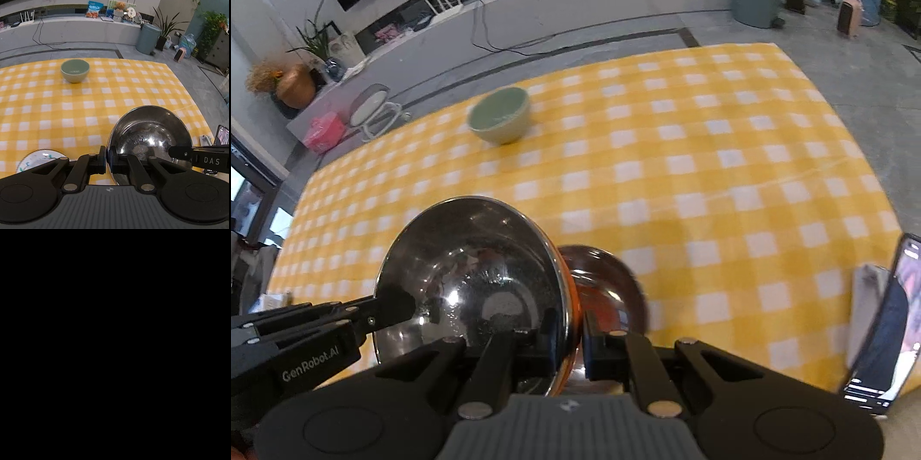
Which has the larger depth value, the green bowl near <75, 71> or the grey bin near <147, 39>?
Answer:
grey bin
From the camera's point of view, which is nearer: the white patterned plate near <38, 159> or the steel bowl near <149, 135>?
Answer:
steel bowl
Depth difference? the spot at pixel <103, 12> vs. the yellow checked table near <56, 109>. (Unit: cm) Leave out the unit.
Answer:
104.0
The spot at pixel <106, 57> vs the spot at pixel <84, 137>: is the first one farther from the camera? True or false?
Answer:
true
